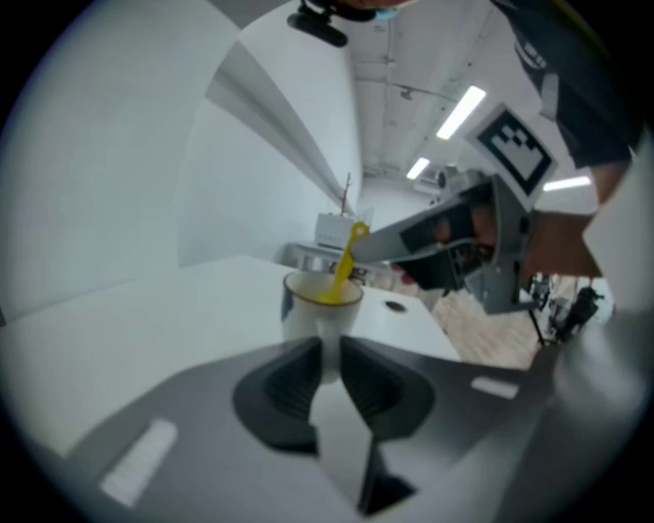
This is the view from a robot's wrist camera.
Q1. For my depth test, please say which of the spot at (286, 149) and the spot at (264, 290) is the farther object. Answer in a sentence.
A1. As for the spot at (286, 149) and the spot at (264, 290), the farther away is the spot at (286, 149).

Q2. Depth-wise, the spot at (266, 174) or the spot at (446, 346): which comes first? Answer in a sentence.
A2. From the camera's viewpoint, the closer of the spot at (266, 174) and the spot at (446, 346) is the spot at (446, 346).

Q3. Which one is farther, camera-wise: the spot at (357, 150) or the spot at (365, 186)? Answer in a sentence.
A3. Of the spot at (357, 150) and the spot at (365, 186), the camera is farther from the spot at (365, 186).

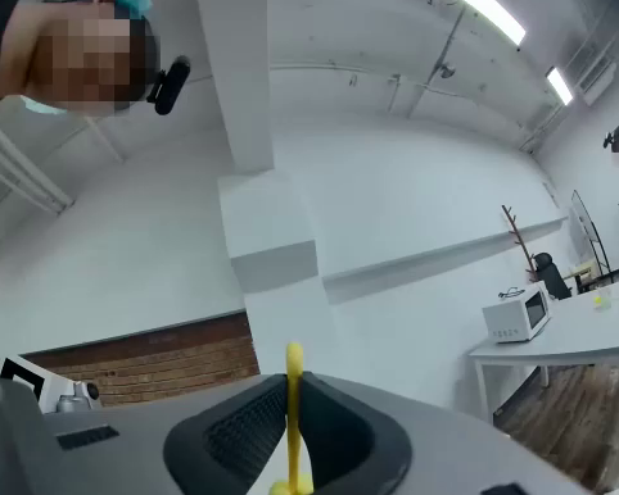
Q4. For my depth test, please say which of the spot at (338, 340) and the spot at (373, 157) is the farther object. Answer in a sentence.
A4. As for the spot at (338, 340) and the spot at (373, 157), the farther away is the spot at (373, 157).

Q5. Depth-wise, the spot at (405, 141) or the spot at (251, 104): which comes first? Answer in a sentence.
A5. From the camera's viewpoint, the closer of the spot at (405, 141) and the spot at (251, 104) is the spot at (251, 104).

Q6. Which one is farther, camera-wise: the spot at (181, 136) or the spot at (447, 384)? Answer in a sentence.
A6. Of the spot at (181, 136) and the spot at (447, 384), the camera is farther from the spot at (181, 136).

